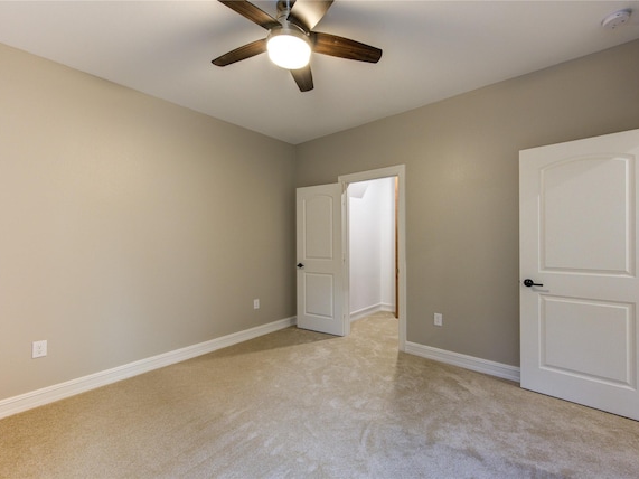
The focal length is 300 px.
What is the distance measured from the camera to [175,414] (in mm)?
2183

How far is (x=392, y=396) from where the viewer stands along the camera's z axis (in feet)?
7.67

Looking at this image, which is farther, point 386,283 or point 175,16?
point 386,283

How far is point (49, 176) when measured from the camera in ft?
8.01

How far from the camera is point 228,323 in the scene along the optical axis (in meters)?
3.62

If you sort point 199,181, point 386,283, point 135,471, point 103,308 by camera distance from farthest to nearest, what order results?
point 386,283 → point 199,181 → point 103,308 → point 135,471

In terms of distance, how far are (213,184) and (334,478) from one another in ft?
9.80

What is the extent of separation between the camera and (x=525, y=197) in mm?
2375

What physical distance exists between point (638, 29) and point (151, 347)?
15.2 feet

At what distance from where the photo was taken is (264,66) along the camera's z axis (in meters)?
2.47

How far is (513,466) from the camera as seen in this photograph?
158 centimetres

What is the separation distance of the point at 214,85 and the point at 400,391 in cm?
310

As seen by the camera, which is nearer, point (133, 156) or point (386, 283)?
point (133, 156)

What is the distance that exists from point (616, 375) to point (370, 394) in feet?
5.60

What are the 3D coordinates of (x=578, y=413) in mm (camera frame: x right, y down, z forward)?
(1806, 1213, 2025)

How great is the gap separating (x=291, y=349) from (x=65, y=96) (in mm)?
3066

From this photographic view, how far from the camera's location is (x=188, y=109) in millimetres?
3278

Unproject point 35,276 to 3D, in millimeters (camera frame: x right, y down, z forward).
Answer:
(-2138, 282, 2373)

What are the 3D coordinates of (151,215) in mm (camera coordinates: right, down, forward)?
(-1627, -235, 3011)

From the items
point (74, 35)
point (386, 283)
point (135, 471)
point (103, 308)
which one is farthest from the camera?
point (386, 283)

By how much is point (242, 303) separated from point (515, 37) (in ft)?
11.9

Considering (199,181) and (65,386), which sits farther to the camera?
(199,181)

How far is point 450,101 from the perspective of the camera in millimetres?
2942
